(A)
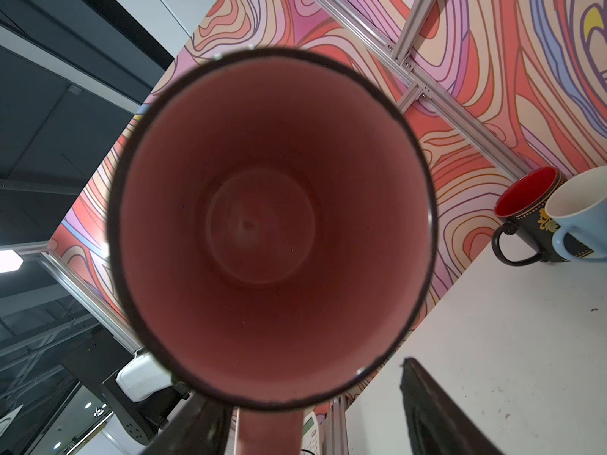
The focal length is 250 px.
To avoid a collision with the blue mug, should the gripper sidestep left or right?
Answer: Left
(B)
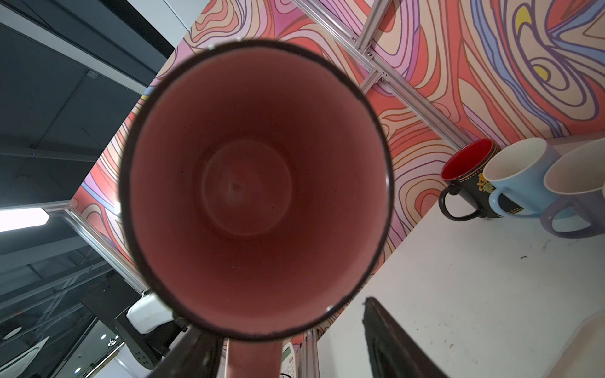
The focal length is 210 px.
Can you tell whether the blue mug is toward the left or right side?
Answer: Right
